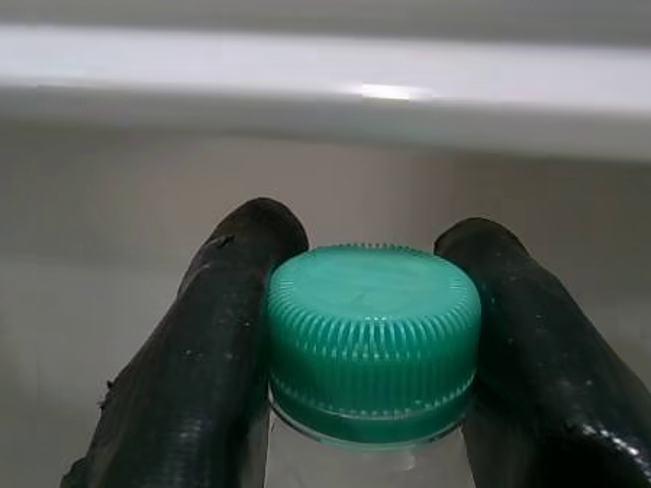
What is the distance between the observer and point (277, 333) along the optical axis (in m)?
0.070

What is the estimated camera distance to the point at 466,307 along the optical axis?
0.070 metres

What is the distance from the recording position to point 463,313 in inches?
2.74

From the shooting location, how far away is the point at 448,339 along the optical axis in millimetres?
68

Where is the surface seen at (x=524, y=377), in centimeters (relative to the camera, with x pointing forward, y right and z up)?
(6.2, 2.1, -1.4)

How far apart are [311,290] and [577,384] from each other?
3.1cm

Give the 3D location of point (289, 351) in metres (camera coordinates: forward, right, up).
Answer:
(0.069, -0.004, -0.012)

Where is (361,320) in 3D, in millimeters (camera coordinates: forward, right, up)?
(67, 4, -9)

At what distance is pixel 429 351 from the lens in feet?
0.219

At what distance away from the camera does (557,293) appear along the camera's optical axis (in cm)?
7.0

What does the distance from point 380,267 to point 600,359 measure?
2.8cm

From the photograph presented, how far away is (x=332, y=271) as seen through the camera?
0.077m

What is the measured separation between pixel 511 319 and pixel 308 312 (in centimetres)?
2.3

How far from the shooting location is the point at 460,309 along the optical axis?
0.229 ft

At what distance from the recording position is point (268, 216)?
0.093 meters

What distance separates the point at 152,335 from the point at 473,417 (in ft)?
0.134

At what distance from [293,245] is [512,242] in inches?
1.26
